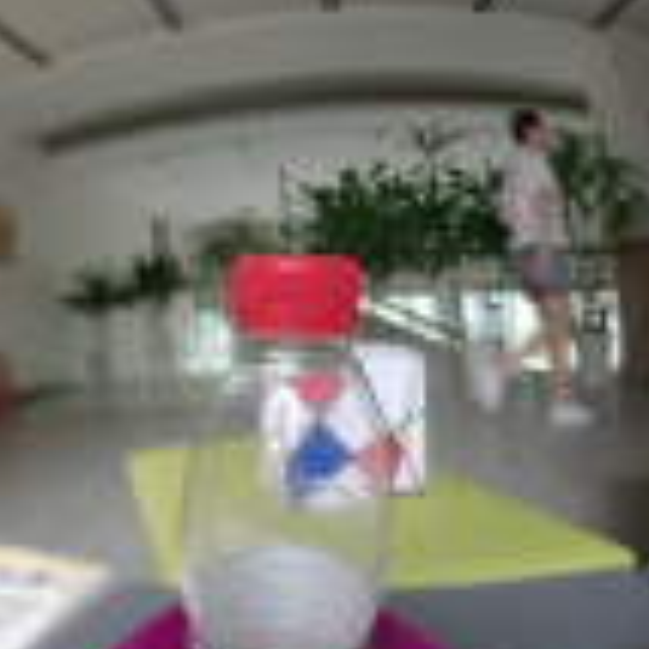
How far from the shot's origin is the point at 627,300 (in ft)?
13.372

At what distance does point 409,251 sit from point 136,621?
346.6 cm

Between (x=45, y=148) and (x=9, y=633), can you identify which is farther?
(x=45, y=148)

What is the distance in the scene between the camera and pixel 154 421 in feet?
12.360

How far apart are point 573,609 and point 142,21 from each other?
173.67 inches

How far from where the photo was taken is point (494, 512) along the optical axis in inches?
25.74

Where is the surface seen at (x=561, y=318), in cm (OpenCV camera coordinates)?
(144.9, -7.6, 303.2)

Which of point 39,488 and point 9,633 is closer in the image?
point 9,633

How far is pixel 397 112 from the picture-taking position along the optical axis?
5818mm

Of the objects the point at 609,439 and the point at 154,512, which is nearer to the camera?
the point at 154,512

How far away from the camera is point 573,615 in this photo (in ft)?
1.288

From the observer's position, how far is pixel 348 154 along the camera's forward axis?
24.405 feet

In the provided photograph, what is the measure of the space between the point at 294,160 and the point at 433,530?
292.30 inches

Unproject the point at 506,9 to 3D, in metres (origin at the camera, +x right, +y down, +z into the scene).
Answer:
(1.522, -2.634, 3.574)

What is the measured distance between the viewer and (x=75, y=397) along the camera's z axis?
5.327m

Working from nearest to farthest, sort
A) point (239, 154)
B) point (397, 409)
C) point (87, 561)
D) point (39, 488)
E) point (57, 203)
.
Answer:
1. point (397, 409)
2. point (87, 561)
3. point (39, 488)
4. point (57, 203)
5. point (239, 154)

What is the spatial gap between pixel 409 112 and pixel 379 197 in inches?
111.66

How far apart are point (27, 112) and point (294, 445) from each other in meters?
5.729

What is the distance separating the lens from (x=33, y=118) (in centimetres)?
467.0

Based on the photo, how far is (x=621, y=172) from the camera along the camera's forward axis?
3.432 m

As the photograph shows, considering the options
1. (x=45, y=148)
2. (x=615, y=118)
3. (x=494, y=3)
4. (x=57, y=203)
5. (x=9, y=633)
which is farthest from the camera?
(x=57, y=203)

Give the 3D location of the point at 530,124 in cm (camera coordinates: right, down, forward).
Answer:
(137.5, -136.2, 316.4)

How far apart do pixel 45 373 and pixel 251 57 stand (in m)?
4.281
